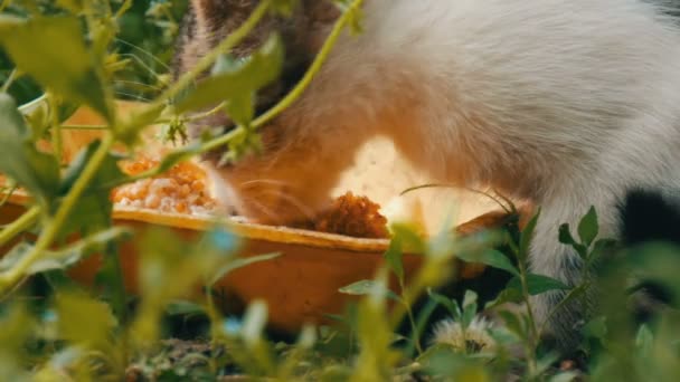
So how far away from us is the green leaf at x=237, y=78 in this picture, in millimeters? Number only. 420
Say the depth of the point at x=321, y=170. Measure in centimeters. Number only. 77.4
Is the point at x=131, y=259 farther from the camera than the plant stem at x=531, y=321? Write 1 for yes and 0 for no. 1
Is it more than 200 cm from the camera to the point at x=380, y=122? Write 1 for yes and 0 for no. 0
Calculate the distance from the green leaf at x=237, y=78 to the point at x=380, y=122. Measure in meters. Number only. 0.341
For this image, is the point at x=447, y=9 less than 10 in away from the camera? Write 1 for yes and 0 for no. 0
